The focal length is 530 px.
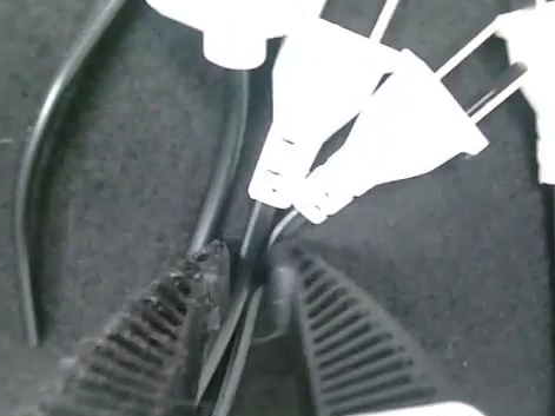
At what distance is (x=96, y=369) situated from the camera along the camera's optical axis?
8.9 cm

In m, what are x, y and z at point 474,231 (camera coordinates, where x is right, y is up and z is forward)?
(0.045, -0.005, 0.124)

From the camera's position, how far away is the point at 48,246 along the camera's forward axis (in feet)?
0.387

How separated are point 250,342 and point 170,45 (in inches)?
2.75

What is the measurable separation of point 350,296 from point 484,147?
0.046 meters

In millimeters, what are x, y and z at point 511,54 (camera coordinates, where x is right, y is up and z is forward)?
(48, 32, 110)

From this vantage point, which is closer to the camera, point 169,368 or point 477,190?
point 169,368

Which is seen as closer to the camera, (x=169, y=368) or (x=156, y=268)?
(x=169, y=368)

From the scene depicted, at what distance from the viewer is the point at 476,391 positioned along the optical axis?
13.8cm

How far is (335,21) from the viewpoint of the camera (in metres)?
0.107

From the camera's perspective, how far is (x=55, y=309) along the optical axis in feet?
0.402

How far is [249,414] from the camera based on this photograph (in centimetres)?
13.5

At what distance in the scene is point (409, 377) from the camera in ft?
0.288

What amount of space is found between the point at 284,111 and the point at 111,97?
0.117ft

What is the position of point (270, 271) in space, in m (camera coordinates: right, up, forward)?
(-0.002, -0.014, 0.120)

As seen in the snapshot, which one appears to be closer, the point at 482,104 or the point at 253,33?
the point at 253,33

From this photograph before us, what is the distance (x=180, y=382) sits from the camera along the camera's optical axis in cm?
9.1

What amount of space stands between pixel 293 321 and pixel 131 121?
0.052 meters

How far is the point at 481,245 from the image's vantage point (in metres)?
0.125

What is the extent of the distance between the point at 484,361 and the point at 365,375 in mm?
60

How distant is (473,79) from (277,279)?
0.195 ft
